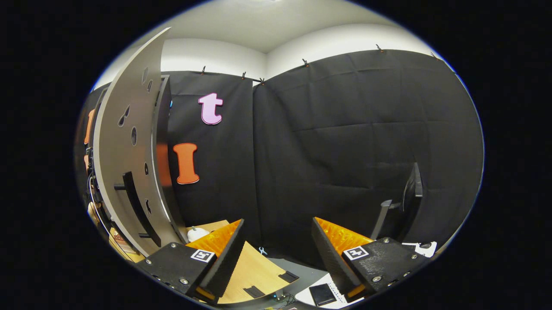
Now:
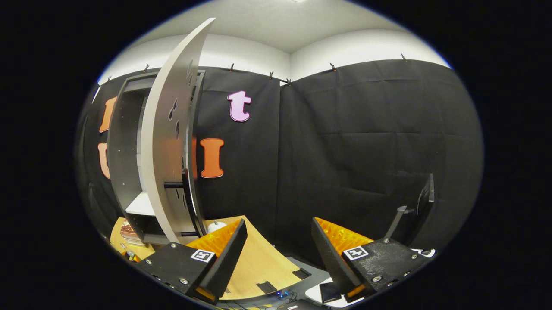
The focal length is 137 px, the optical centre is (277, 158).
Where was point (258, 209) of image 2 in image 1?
[238, 213]
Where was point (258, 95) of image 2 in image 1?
[231, 96]
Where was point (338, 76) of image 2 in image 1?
[310, 71]
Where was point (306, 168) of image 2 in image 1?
[283, 167]
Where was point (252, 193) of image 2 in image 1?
[231, 197]
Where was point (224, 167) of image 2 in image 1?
[199, 172]
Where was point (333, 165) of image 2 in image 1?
[309, 162]
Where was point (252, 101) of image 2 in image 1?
[223, 103]
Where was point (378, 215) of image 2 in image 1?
[363, 211]
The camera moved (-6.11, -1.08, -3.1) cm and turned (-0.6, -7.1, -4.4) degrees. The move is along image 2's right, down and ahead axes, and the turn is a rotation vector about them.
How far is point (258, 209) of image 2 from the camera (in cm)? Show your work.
Match in image 1: (238, 213)
Lens distortion: too large to triangulate
Depth: about 119.4 cm
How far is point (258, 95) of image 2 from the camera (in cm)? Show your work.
Match in image 1: (231, 96)
Lens distortion: too large to triangulate
Depth: about 111.9 cm
